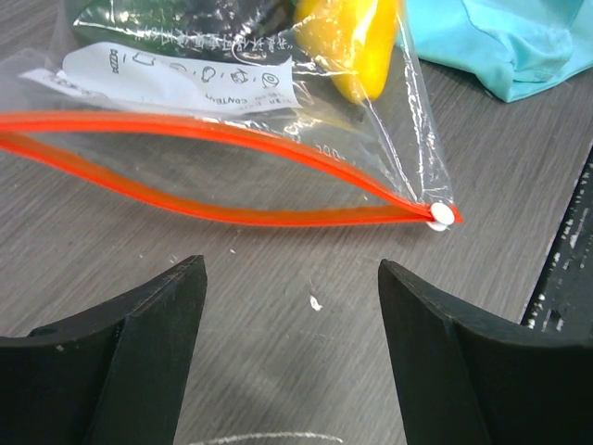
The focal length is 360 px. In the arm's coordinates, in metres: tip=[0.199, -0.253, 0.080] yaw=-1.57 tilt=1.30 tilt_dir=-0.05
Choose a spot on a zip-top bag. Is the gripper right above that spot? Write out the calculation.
Zip-top bag: pixel (389, 130)
Going straight down, the gripper lands at: (272, 299)
Error right in the picture ≈ 0.081 m
Error up in the picture ≈ 0.126 m
Picture right, in the arm's axes = (cos(yaw), sin(yaw)) = (cos(-1.57), sin(-1.57)) = (0.001, -1.000)
Picture up, in the arm's axes = (-sin(yaw), cos(yaw)) = (1.000, 0.001)
Move = error right × picture right + error up × picture up = 0.081 × (0.001, -1.000) + 0.126 × (1.000, 0.001) = (0.126, -0.081) m
Target = tip + move = (0.199, -0.253) + (0.126, -0.081) = (0.325, -0.334) m
Length of the move = √(0.126² + (-0.081)²) = 0.150 m
Lined up (within 0.02 m)? 0.150 ≥ 0.02, so no
